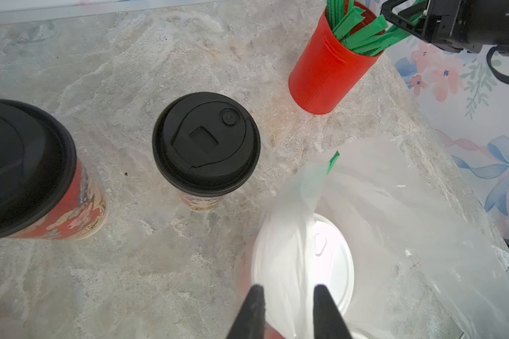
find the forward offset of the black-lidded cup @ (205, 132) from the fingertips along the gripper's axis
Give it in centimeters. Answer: 13
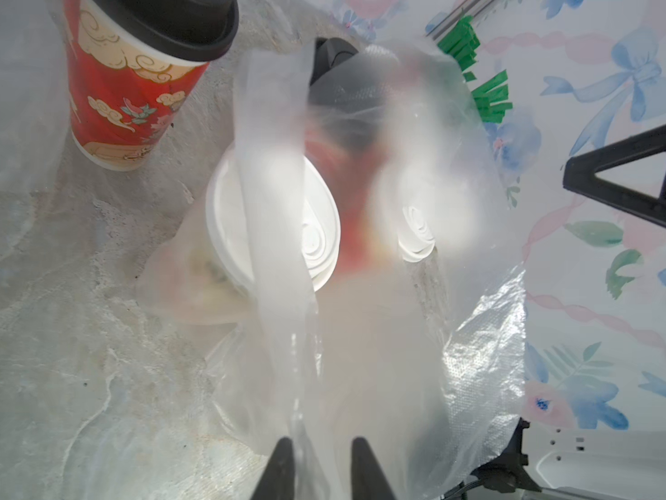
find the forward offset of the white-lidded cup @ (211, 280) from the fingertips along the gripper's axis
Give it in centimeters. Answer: 10
